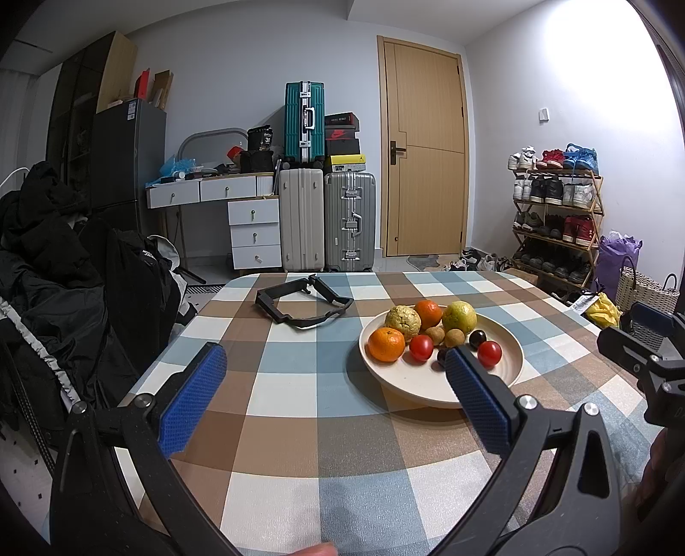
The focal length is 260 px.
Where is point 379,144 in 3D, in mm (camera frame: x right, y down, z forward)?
(389, -1117, 2176)

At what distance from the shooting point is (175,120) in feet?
5.867

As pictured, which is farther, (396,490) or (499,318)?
(499,318)

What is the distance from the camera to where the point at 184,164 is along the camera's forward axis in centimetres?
180.8

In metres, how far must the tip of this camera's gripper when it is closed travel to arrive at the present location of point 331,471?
0.121

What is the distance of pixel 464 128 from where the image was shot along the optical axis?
87.64 inches

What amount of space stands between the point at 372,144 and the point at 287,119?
2.900 feet

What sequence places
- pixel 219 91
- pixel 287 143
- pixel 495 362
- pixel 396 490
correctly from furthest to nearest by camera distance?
pixel 219 91 → pixel 287 143 → pixel 495 362 → pixel 396 490

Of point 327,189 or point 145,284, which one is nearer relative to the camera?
point 145,284

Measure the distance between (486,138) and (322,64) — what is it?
173.2 cm

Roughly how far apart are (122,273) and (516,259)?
2133 mm

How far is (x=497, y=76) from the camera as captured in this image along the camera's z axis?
1650 mm

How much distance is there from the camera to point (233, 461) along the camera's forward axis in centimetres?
15.5

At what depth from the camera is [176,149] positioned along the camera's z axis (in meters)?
1.877

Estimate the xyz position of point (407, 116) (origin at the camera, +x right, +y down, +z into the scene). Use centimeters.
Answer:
(67.2, -143.6, 212.1)

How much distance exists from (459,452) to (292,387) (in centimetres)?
17.5

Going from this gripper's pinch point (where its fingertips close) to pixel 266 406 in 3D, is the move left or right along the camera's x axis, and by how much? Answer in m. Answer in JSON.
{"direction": "left", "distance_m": 0.066}

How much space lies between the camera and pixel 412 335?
0.304m

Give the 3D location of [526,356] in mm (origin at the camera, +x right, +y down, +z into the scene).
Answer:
(253, 117, 268)

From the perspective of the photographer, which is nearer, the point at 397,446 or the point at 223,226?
the point at 397,446

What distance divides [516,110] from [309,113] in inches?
70.26

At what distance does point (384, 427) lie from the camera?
0.649 feet

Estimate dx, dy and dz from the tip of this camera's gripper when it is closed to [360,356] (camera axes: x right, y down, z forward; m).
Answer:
(0.029, 0.071, 0.173)

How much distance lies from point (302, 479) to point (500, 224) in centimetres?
254.9

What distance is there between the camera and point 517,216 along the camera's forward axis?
1.543 meters

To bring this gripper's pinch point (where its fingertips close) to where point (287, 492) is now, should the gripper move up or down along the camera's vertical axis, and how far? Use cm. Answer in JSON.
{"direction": "down", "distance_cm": 12.5}

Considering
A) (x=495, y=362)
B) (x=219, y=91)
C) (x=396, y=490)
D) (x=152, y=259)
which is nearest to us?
(x=396, y=490)
